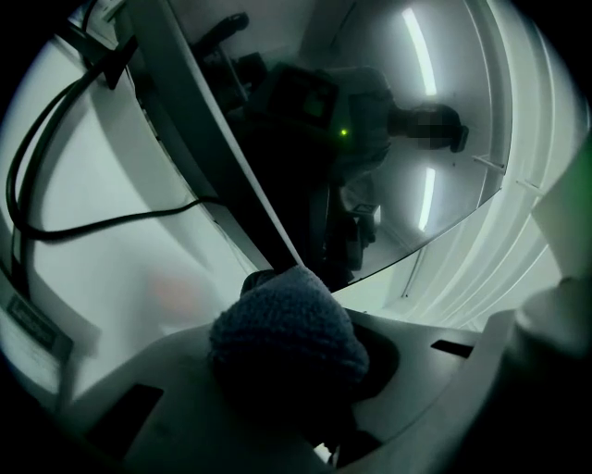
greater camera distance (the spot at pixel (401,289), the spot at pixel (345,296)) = the spot at pixel (401,289)
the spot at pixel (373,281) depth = 98.1 centimeters
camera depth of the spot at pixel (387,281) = 106.6 centimeters
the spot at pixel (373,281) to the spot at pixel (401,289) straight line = 72.6 centimeters
